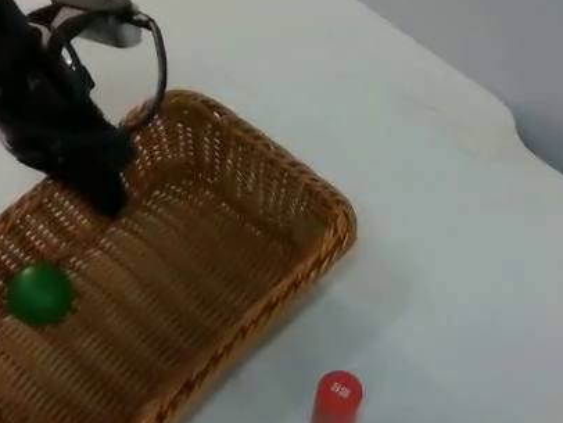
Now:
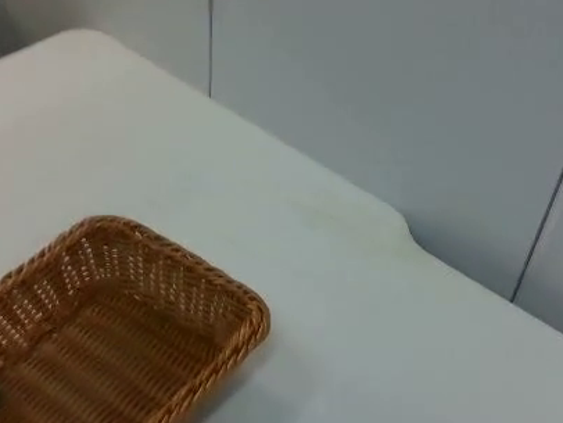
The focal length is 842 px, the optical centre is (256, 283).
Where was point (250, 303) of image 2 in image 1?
[336, 207]
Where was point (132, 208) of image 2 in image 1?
[211, 80]
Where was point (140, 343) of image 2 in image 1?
[215, 239]
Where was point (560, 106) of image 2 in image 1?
out of view
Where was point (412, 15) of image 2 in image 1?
out of view
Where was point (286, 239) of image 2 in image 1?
[378, 126]
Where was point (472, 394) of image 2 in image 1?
out of view
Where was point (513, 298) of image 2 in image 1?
out of view
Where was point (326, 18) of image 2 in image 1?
out of view
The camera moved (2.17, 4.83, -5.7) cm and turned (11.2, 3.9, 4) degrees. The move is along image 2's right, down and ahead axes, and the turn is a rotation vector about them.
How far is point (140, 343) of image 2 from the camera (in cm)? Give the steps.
In image 1: (215, 239)
Lens distortion: small
Corrected for the turn = (215, 239) rotated by (-11.2, -3.9, -4) degrees = (159, 410)
Shift in y = 410 − 343 = 67 px
Pixels from centre = 410 − 283 = 127 px
Depth = (focal length × move down − pixels from centre × move ahead) ÷ shift = (842 × 4.83 − 127 × (-5.7)) ÷ 67 = (4066.86 − (-723.9)) ÷ 67 = 4790.76 ÷ 67 = 71.5 cm
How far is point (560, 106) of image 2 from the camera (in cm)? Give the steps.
In image 1: out of view, so can't triangulate
Estimated depth ≈ 67.7 cm
